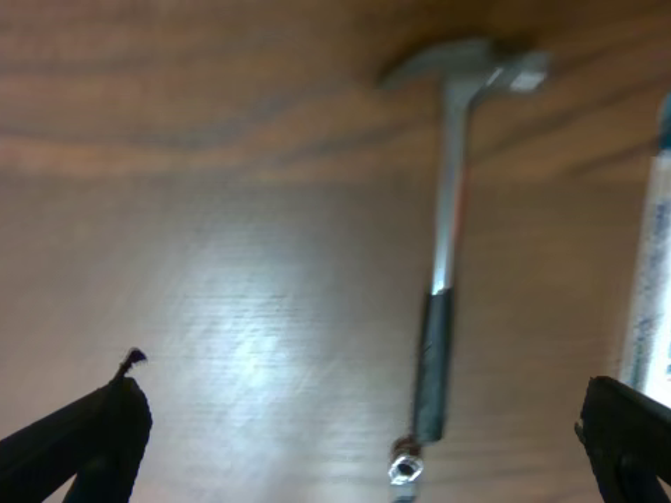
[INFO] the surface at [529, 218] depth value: 20 centimeters
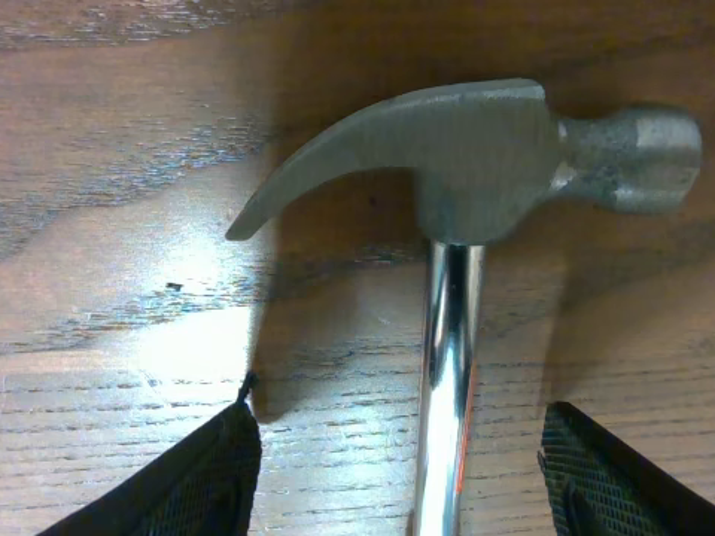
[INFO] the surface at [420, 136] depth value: 7 centimeters
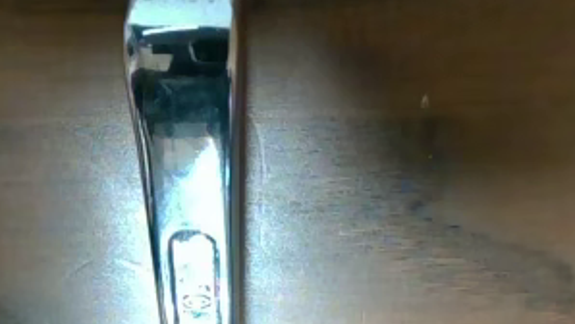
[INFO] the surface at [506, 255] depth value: 9 centimeters
